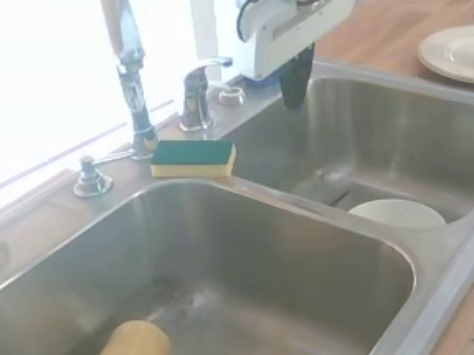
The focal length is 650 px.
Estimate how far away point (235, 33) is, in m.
0.698
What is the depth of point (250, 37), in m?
0.688
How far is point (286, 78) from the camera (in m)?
0.808
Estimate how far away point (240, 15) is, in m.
0.670
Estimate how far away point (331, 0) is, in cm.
78.0
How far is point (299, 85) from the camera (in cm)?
81.4
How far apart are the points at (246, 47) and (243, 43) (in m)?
0.005
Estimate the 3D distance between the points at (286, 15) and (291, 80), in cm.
10.8
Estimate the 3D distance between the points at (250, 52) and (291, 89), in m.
0.130
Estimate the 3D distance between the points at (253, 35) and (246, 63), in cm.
3.5
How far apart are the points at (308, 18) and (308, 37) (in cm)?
2.4
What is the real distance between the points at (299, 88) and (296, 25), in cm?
10.0
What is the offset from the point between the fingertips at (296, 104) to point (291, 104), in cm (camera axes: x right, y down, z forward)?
-0.6, 0.1, -0.8
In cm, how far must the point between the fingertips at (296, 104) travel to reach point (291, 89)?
3.5
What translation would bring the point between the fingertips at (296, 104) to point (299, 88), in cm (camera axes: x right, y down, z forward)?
0.5, -1.7, -3.2
